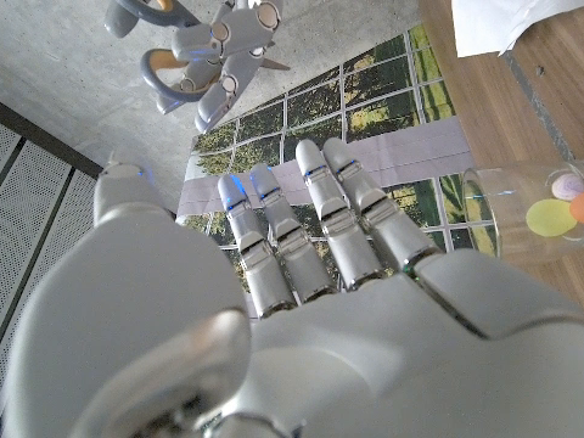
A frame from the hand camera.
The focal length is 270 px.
Q: From where this photo was taken, how far away is the spot at pixel 82,114? Tell me briefly.
A: Estimated at 1142 millimeters.
Q: From where this photo was taken, how far away is the spot at pixel 455,67? Tell me briefly.
A: Estimated at 597 millimeters.
Q: From where this photo was taken, how far away is the spot at pixel 66,223? Tell me briefly.
A: Estimated at 1201 millimeters.
Q: From where this photo was taken, how far away is the spot at pixel 436,231? Tell me briefly.
A: Estimated at 566 millimeters.
Q: From where this photo was taken, how far away is the spot at pixel 20,46? Tell me briefly.
A: Estimated at 938 millimeters.
Q: From where this photo was taken, how far away is the spot at pixel 66,149? Tell me briefly.
A: Estimated at 1272 millimeters.
Q: Measure the straight-line distance from the spot at pixel 66,223 to the spot at pixel 436,231. Tell me briefly.
A: Straight line: 1451 millimeters.
Q: i need the depth for the spot at pixel 29,228
Tell me briefly.
A: 1099 millimeters, roughly.
